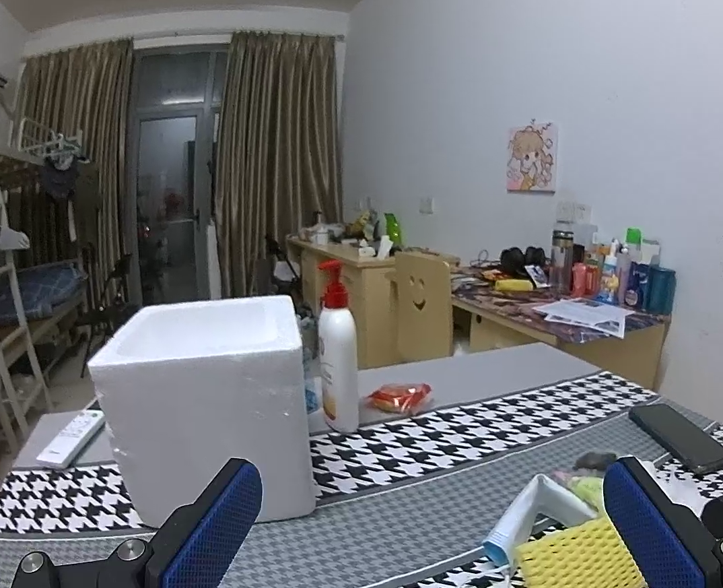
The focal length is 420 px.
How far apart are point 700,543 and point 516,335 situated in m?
0.993

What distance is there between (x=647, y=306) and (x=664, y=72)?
80.9 centimetres

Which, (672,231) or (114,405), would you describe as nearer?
(114,405)

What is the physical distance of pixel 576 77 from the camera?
4.298 feet

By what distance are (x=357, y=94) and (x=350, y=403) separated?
3.550 metres

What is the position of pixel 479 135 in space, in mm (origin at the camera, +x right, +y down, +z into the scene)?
(563, -810, 1921)

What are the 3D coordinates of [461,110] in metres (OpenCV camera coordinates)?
(0.501, -1.004, 2.046)

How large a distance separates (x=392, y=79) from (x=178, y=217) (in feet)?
7.463

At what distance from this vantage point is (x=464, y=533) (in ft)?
0.971

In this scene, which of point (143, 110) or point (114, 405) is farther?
point (143, 110)

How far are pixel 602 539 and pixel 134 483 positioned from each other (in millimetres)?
369

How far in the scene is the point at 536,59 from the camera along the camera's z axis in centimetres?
149.5

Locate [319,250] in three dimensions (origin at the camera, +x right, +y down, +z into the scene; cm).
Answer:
(-27.1, -27.9, 263.5)

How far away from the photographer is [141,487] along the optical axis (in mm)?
285

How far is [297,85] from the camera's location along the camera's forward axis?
3.603 meters

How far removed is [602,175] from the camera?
1.263 m

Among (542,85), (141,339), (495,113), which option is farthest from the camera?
(495,113)

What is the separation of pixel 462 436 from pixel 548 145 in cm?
144.9

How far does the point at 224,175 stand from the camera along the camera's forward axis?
11.634 ft

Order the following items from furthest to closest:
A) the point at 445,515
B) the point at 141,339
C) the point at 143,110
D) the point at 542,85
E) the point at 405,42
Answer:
1. the point at 143,110
2. the point at 405,42
3. the point at 542,85
4. the point at 141,339
5. the point at 445,515

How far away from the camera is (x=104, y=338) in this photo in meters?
2.920

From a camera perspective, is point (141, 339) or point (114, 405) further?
point (141, 339)

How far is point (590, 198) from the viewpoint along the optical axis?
1.330 m
